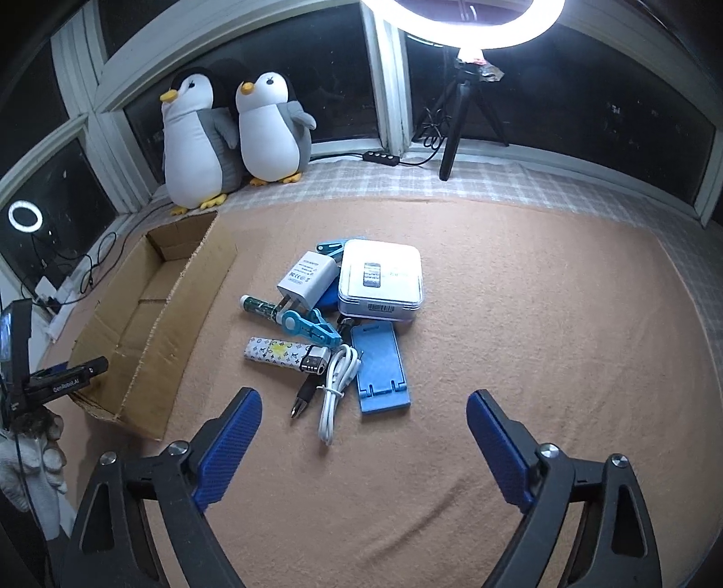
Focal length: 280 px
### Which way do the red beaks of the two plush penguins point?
The penguins' beaks are not red; they are yellow-orange.

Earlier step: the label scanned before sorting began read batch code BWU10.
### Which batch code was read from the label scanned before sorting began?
The batch code read from the label was BWU10.

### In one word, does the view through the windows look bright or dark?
Dark

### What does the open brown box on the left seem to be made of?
Corrugated cardboard

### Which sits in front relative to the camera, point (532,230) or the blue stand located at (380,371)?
the blue stand located at (380,371)

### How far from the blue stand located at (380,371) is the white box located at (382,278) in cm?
7.6 cm

